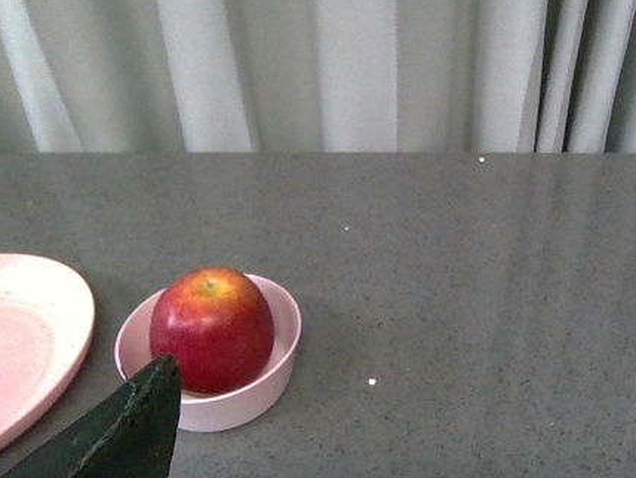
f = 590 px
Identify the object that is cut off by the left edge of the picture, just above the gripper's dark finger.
It is a pale pink plate.

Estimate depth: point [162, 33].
About 26.7 inches

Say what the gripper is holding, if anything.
The gripper isn't holding anything.

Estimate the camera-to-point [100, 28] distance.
About 27.2 inches

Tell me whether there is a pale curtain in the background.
Yes, a pale curtain hangs behind the grey surface.

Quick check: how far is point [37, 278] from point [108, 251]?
About 2.8 inches

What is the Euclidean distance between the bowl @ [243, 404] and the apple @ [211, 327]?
About 2.1 inches

